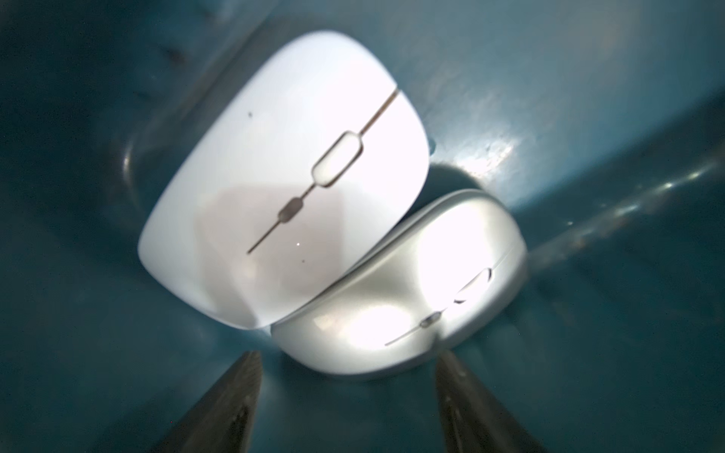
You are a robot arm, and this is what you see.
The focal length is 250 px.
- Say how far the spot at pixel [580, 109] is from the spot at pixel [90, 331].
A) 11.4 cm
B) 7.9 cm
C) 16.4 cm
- C)
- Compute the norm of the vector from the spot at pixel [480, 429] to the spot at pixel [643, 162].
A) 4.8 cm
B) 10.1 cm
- B)
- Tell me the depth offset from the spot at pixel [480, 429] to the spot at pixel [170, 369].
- 2.5 cm
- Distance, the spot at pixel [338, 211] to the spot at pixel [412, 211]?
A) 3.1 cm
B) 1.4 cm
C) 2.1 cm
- A)
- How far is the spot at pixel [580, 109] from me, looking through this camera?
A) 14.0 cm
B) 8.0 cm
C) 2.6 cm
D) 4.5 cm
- B)
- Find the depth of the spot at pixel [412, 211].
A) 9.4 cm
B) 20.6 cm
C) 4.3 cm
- A)
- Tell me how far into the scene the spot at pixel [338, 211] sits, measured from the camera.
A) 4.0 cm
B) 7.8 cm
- B)
